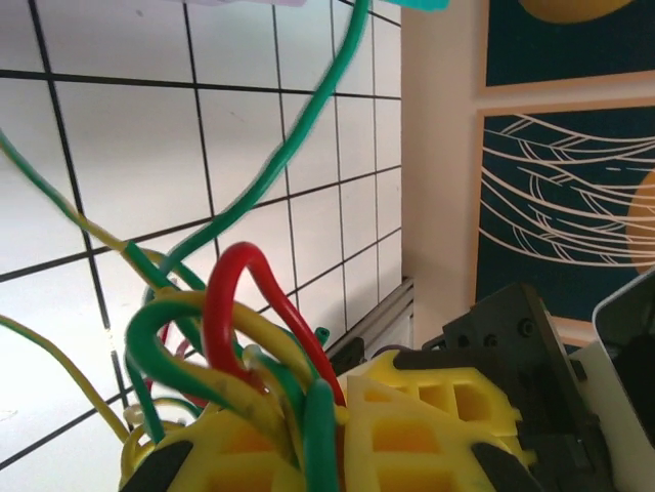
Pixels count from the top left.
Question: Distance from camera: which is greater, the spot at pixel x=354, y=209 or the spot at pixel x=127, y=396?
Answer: the spot at pixel x=354, y=209

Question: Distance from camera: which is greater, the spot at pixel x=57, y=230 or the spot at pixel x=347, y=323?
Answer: the spot at pixel x=347, y=323

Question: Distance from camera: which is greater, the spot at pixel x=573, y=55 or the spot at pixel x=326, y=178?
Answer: the spot at pixel x=573, y=55

